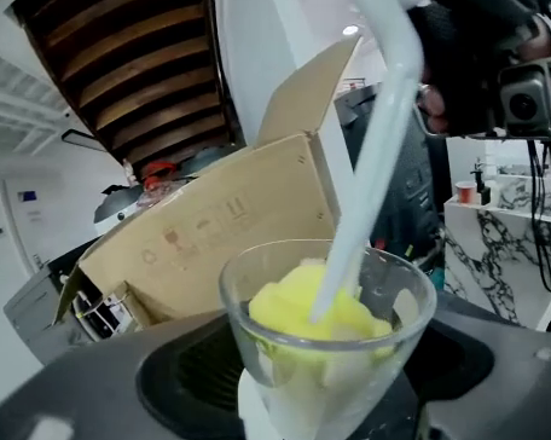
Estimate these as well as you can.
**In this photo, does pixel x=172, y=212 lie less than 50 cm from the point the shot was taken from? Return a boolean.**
true

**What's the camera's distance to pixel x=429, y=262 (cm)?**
75.2 cm

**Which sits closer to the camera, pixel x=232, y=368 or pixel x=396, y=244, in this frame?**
pixel x=232, y=368

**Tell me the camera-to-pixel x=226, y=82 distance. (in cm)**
178.6 cm

